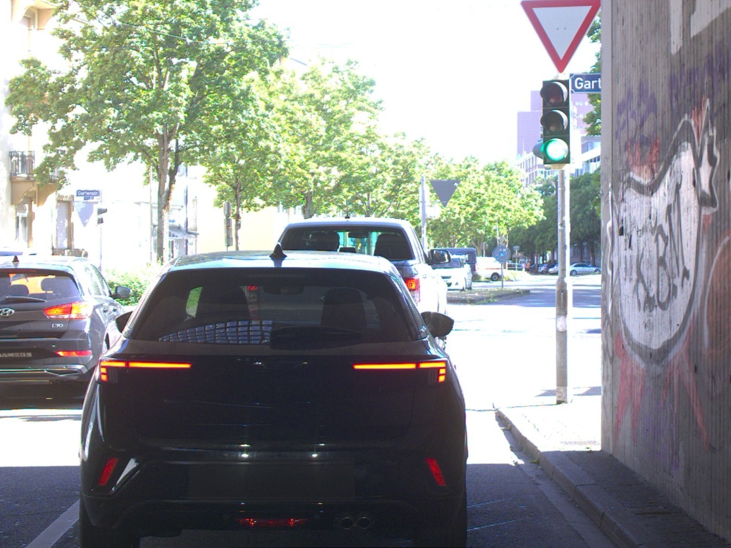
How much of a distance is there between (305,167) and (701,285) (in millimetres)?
57570

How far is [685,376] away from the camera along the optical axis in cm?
899

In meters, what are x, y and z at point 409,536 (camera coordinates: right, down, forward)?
(0.18, 1.09, 6.57)

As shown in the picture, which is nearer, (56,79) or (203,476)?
(203,476)

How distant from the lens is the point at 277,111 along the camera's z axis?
52228 mm

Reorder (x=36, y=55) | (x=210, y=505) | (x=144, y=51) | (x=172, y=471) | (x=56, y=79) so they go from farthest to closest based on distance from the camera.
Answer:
(x=36, y=55)
(x=56, y=79)
(x=144, y=51)
(x=172, y=471)
(x=210, y=505)

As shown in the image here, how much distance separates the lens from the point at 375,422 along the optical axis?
21.5 ft

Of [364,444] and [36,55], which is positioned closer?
[364,444]

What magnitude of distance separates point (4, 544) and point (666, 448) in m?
4.03

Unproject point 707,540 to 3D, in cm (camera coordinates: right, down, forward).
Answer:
(176, 137, 808)

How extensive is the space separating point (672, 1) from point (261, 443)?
4346 mm

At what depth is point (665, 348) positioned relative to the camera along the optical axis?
9640mm

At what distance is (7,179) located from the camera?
5630 centimetres

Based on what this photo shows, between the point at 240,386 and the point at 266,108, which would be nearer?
the point at 240,386

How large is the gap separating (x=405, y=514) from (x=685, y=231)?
11.1ft

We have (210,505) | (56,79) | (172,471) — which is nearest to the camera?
(210,505)

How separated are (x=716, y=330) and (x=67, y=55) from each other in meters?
55.4

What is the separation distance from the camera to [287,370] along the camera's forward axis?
658 cm

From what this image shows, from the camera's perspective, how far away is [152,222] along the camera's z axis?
7165cm

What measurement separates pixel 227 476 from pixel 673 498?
370 centimetres

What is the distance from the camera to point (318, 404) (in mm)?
6533

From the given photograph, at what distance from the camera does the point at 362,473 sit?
649cm

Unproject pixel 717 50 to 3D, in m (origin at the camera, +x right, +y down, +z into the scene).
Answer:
(1.86, -1.17, 8.25)
